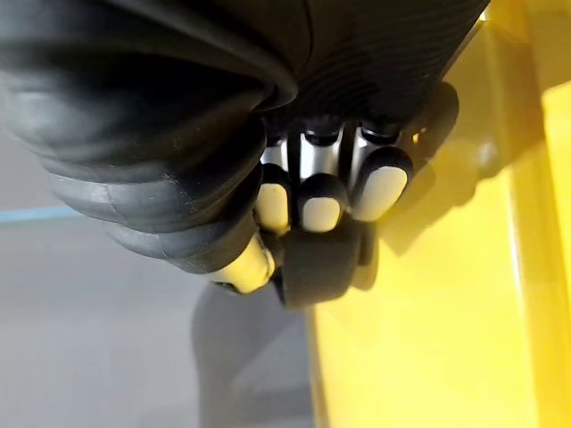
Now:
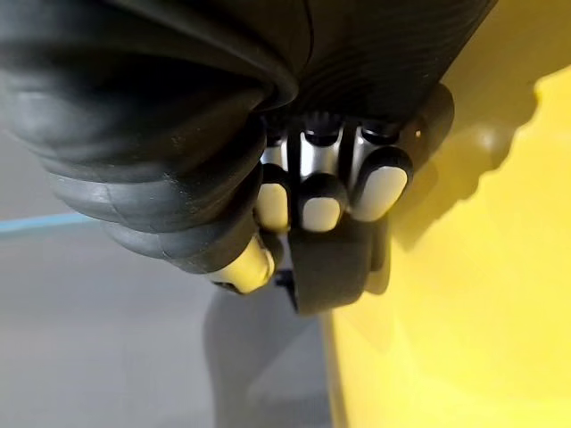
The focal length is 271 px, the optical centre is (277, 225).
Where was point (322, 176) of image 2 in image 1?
moved
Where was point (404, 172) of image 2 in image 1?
on the gripper
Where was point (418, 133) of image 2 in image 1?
on the gripper
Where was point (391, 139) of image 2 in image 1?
on the gripper
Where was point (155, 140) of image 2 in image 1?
on the gripper
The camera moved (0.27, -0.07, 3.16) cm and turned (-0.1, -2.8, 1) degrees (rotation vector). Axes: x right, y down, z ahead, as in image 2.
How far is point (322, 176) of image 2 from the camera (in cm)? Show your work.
Match in image 1: it moved, so can't triangulate
Depth by eye ≈ 10.6 cm
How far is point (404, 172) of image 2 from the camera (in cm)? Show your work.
Match in image 1: it moves with the camera, so can't triangulate
Depth by eye ≈ 9.7 cm
